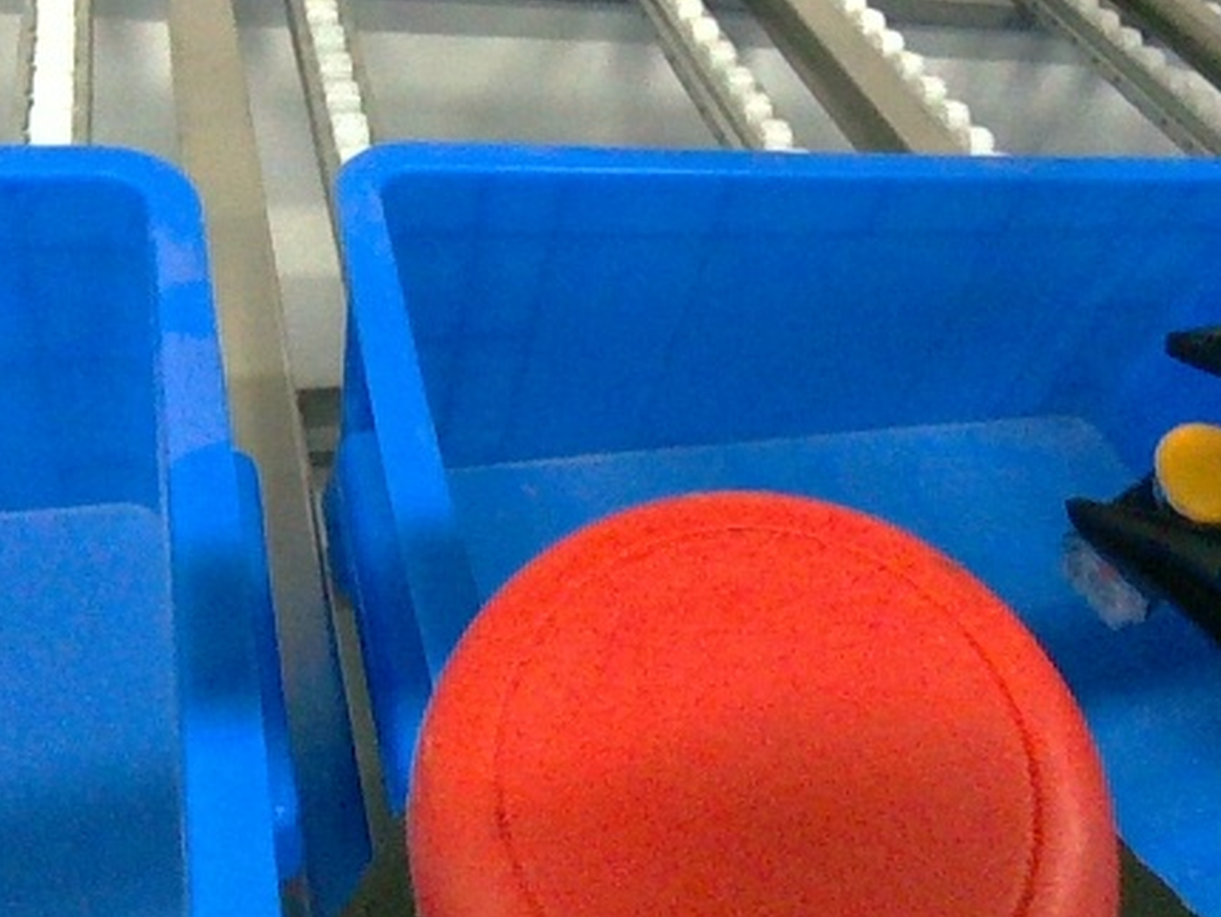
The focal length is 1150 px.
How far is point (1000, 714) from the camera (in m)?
0.07
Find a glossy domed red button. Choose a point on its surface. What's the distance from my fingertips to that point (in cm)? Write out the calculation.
Where the fingertips would meet: pixel (706, 660), depth: about 10.0 cm
Glossy domed red button: pixel (759, 796), depth: about 6.2 cm
Forward = object depth - fingertip depth = 6.2 - 10.0 = -3.8 cm
Right of the fingertips: about 0.0 cm
Down from the fingertips: about -0.1 cm
Distance = sqrt(forward^2 + right^2 + down^2) = sqrt((-3.8)^2 + 0.0^2 + (-0.1)^2) = 3.8 cm
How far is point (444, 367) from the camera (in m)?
0.45
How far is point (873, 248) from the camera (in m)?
0.48
